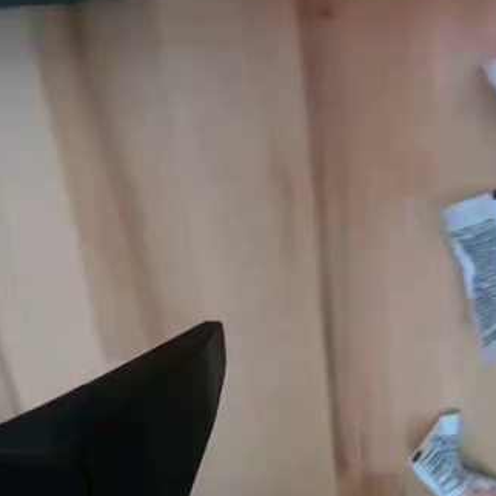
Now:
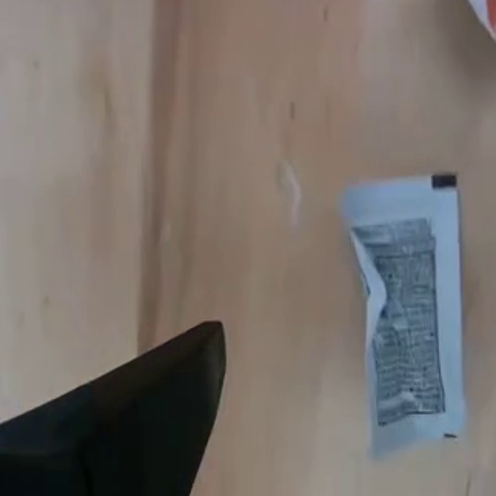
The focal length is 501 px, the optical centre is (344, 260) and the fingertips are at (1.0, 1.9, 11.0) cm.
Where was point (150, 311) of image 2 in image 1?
[327, 305]
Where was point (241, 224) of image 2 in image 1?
[380, 241]
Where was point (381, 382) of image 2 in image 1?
[479, 321]
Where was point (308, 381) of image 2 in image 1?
[435, 327]
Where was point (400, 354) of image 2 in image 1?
[488, 302]
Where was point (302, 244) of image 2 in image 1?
[419, 246]
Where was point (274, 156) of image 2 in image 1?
[395, 195]
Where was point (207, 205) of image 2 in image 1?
[357, 233]
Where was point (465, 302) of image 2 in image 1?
out of view
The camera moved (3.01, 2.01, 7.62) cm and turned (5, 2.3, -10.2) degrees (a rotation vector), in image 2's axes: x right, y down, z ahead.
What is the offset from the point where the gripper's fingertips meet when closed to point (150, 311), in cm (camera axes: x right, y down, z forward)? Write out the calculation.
Same point in image 1: (327, 305)
Lens distortion: small
Without the rotation = (327, 305) rotated by (-5, -2.3, 10.2) degrees = (295, 344)
Shift in x = 295 - 150 = 145 px
Pixels from centre = 295 - 344 = -49 px
Depth = (focal length × move right - pixels from centre × move ahead) / shift = (501 × 3.01 - (-49) × 7.62) / 145 = (1508.01 - (-373.38)) / 145 = 1881.39 / 145 = 13.0 cm
Right of the camera = (x - centre x) × depth / focal length = (150 - 344) × 13.0 / 501 = -5.0 cm
Down from the camera = (y - centre y) × depth / focal length = (311 - 260) × 13.0 / 501 = 1.3 cm
From the fingertips = (right, down, depth) - fingertips = (-5.0, 1.3, 13.0) - (1.0, 1.9, 11.0) = (-6.0, -0.6, 2.0) cm
Between the fingers? no
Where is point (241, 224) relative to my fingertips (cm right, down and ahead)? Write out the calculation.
Same point in image 1: (380, 241)
Lens distortion: small
Without the rotation = (380, 241) rotated by (-5, -2.3, 10.2) degrees = (359, 289)
Shift in x = 359 - 241 = 118 px
Pixels from centre = 359 - 344 = 15 px
Depth = (focal length × move right - pixels from centre × move ahead) / shift = (501 × 3.01 - 15 × 7.62) / 118 = (1508.01 - 114.3) / 118 = 1393.71 / 118 = 11.8 cm
Right of the camera = (x - centre x) × depth / focal length = (241 - 344) × 11.8 / 501 = -2.4 cm
Down from the camera = (y - centre y) × depth / focal length = (224 - 260) × 11.8 / 501 = -0.8 cm
From the fingertips = (right, down, depth) - fingertips = (-2.4, -0.8, 11.8) - (1.0, 1.9, 11.0) = (-3.4, -2.7, 0.8) cm
Between the fingers? no
